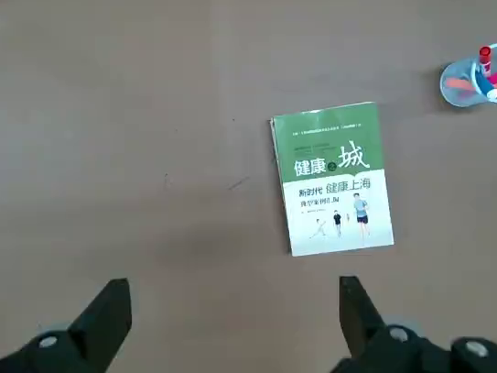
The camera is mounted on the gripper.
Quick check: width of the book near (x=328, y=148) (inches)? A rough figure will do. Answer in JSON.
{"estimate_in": 7}
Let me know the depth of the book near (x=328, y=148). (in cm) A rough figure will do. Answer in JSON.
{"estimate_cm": 59}
